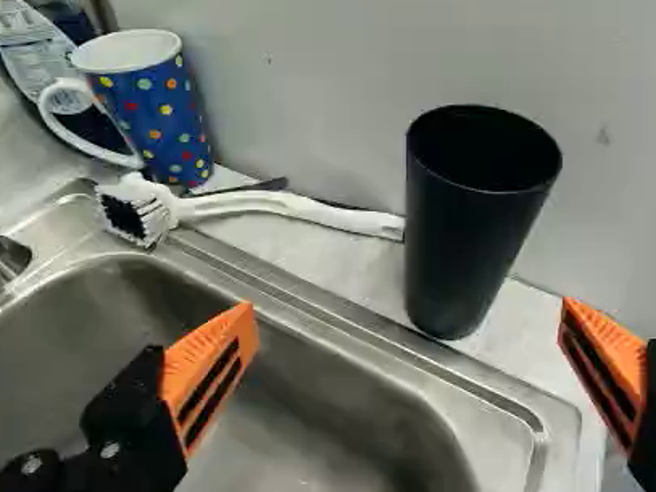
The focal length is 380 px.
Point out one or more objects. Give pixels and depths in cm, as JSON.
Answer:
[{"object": "upright black cup", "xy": [473, 231], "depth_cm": 20.3}, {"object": "sink", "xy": [358, 333], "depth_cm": 32.5}]

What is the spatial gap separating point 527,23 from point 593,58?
0.044 meters

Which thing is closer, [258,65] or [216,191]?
[258,65]

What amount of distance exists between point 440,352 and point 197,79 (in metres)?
0.362

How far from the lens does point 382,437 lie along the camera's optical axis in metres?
0.375

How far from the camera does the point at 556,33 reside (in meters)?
0.195

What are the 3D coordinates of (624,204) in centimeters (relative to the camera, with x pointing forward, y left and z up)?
(23.4, -20.6, 2.8)

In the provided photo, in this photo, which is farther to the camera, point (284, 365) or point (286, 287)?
point (284, 365)

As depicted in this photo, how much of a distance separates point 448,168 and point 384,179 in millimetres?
104

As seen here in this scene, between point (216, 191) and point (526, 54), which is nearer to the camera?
point (526, 54)

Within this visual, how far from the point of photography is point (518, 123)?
221 millimetres

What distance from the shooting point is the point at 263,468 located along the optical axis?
461 millimetres

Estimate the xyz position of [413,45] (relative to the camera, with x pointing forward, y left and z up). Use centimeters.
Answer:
(25.4, -5.9, 13.9)

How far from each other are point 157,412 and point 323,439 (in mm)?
368

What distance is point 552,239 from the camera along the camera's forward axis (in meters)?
0.289

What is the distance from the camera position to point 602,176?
0.231 meters

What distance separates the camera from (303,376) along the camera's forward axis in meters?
0.384

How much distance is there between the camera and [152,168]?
17.02 inches
